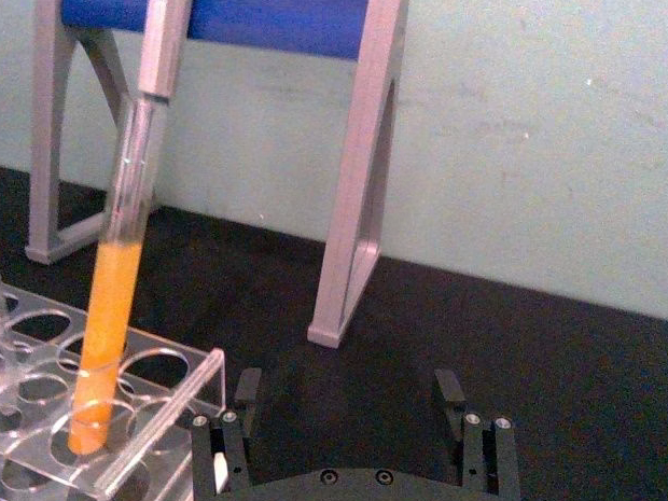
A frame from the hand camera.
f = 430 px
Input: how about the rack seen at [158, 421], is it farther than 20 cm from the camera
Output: nope
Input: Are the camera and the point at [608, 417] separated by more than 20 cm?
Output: yep
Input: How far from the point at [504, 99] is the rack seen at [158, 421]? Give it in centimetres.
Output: 37.9 cm
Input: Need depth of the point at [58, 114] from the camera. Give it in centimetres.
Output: 36.0 cm
